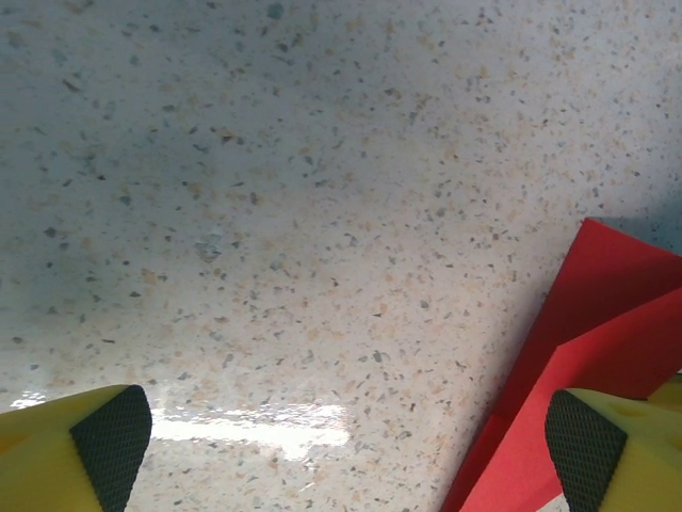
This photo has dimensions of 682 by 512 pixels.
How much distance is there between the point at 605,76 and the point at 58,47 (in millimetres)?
198

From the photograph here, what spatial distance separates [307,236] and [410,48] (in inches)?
2.82

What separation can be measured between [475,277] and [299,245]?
0.07m

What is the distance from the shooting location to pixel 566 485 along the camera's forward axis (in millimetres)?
86

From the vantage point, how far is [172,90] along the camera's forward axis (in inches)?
4.44

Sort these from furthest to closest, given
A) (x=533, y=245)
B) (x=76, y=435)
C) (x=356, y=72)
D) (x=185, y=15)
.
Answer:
1. (x=533, y=245)
2. (x=356, y=72)
3. (x=185, y=15)
4. (x=76, y=435)

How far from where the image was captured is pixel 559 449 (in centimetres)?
8.8

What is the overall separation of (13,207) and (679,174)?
27.4 centimetres

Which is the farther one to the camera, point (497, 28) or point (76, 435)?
point (497, 28)

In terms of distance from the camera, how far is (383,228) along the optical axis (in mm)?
146

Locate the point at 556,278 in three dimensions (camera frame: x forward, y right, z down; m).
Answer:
(0.185, 0.097, 0.011)

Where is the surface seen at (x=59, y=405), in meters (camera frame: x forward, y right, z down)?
(0.079, -0.054, 0.029)

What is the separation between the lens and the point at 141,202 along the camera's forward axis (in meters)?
0.12

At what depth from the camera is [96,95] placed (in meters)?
0.11

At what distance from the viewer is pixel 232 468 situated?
140mm

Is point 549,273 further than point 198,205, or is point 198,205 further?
point 549,273

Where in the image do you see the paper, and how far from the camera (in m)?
(597, 320), 0.177 m

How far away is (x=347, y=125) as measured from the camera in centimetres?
13.4
